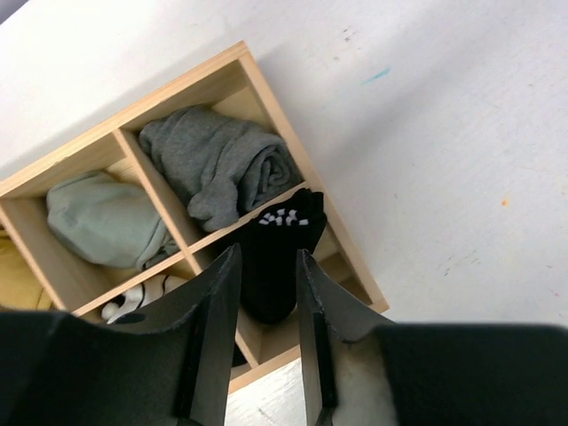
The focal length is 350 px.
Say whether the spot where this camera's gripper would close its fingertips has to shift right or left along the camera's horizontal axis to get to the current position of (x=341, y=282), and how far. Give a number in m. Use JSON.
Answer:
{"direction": "right", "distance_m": 0.044}

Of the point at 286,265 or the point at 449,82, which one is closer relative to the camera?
the point at 286,265

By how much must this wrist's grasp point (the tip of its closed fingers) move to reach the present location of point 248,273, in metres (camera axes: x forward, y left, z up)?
(0.039, 0.013, -0.014)

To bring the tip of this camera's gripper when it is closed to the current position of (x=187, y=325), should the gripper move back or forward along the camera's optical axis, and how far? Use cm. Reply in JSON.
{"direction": "back", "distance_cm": 8.0}

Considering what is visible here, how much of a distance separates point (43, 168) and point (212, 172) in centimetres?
8.6

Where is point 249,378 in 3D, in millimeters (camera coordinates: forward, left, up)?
(188, 18, -89)

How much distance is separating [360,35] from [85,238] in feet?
0.69

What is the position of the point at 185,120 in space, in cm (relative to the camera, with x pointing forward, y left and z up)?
(19.3, 5.4, 5.3)

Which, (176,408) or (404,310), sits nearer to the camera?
(176,408)

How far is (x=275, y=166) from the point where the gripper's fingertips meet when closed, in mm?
60

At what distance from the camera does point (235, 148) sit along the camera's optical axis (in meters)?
0.19

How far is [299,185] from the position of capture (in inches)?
7.06

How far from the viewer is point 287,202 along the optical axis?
17.6 centimetres

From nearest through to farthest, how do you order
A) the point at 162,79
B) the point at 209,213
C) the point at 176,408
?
the point at 176,408 → the point at 209,213 → the point at 162,79

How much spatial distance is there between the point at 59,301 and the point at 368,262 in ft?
0.61

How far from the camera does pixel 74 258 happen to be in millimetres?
210

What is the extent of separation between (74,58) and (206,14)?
90 millimetres

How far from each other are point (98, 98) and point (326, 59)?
0.15 metres

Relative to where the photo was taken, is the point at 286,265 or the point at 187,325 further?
the point at 286,265

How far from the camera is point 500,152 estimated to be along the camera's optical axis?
23.0 centimetres

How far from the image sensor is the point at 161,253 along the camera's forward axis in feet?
0.67

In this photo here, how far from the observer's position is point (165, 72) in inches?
8.82

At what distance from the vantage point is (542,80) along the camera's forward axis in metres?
0.23

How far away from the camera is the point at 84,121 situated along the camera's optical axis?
22.7 centimetres

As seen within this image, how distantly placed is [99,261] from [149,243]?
4.4cm

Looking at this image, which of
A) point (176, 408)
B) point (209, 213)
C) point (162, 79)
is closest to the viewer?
point (176, 408)

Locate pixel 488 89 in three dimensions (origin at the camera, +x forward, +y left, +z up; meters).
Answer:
(0.226, -0.135, 0.083)
